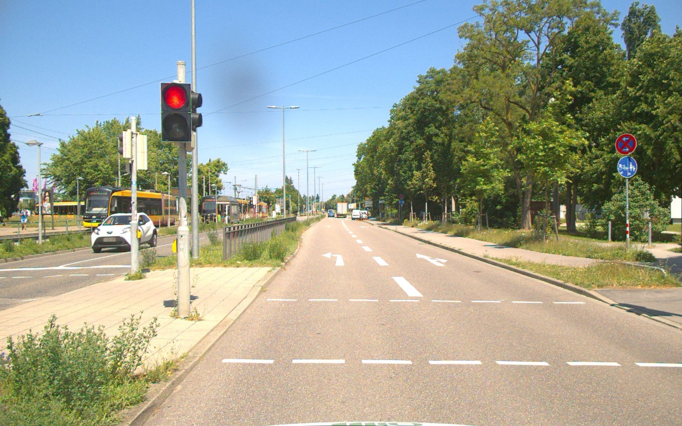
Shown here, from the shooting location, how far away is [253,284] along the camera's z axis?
10.8 meters

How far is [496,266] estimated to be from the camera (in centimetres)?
1606

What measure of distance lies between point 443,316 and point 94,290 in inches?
264

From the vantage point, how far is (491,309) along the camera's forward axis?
29.6 feet

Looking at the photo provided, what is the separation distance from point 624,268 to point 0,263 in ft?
60.1

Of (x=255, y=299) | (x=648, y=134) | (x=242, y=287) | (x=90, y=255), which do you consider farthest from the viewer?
(x=648, y=134)

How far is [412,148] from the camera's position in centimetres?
5941

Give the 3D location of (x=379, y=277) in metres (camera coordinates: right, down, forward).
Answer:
(0.77, 1.49, 13.20)

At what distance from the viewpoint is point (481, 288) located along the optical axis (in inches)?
448

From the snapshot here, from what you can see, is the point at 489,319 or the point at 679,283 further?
the point at 679,283

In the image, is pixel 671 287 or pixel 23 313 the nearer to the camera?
pixel 23 313

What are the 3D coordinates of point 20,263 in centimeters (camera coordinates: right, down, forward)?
(-1096, 172, 1929)

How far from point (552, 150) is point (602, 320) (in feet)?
47.7

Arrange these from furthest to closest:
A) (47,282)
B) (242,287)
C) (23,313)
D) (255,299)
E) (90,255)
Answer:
(90,255) → (47,282) → (242,287) → (255,299) → (23,313)

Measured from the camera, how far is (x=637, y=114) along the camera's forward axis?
30.6 meters

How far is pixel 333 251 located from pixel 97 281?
10346 millimetres

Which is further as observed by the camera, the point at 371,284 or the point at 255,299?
the point at 371,284

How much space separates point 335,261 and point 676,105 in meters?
19.4

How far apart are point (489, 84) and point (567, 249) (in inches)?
606

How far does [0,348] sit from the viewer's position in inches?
229

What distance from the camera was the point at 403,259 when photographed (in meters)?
18.3

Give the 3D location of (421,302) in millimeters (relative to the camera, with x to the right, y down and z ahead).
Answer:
(1261, 1494, 9683)

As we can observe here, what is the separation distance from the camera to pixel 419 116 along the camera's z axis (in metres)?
59.4
